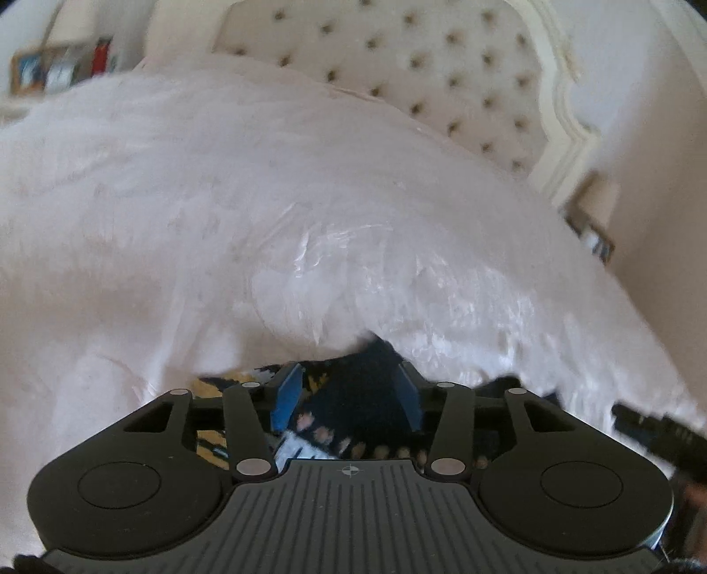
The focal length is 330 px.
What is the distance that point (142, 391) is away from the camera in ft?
0.565

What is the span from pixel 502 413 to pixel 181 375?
186 millimetres

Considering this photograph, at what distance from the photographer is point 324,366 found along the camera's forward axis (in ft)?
0.761

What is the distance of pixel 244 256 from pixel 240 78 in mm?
653

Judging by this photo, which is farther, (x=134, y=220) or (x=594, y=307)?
(x=594, y=307)

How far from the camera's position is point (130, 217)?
0.270 meters

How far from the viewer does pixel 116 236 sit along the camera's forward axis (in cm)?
24.6

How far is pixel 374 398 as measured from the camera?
0.744ft

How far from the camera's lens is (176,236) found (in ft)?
0.912

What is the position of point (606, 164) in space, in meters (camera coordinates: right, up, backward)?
(1.242, 0.633, -1.110)

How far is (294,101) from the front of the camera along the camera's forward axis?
2.196 ft

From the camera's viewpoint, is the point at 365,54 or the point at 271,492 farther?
the point at 365,54

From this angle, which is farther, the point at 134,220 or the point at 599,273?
the point at 599,273

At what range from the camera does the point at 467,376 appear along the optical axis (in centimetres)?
30.5

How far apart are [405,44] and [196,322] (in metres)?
1.047

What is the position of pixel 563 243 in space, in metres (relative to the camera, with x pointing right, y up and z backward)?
(0.620, 0.153, -0.787)

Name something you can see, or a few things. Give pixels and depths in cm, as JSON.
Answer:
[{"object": "small knitted garment", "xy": [336, 424], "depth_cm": 20.4}, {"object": "white bedspread", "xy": [309, 212], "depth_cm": 40.4}]

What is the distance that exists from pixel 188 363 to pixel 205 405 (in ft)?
0.427
